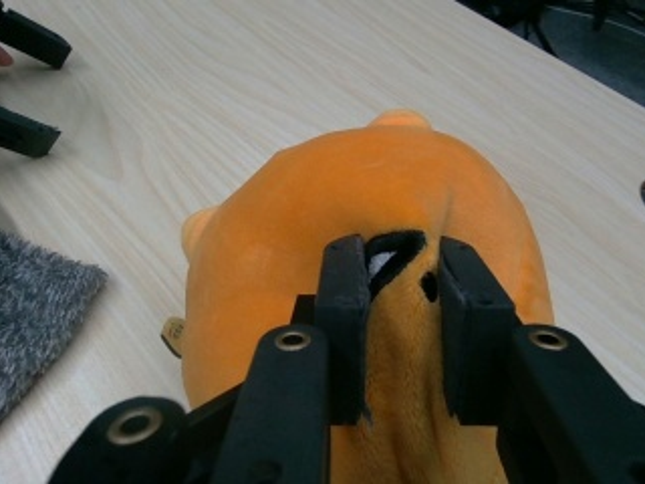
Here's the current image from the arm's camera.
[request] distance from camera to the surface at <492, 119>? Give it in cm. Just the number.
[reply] 33.1
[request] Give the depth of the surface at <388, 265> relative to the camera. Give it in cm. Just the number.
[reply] 9.1
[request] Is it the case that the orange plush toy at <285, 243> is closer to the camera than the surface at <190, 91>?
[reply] yes
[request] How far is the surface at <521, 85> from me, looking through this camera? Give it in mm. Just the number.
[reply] 357
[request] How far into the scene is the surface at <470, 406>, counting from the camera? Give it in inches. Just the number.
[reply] 3.0
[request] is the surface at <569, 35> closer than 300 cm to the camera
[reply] yes
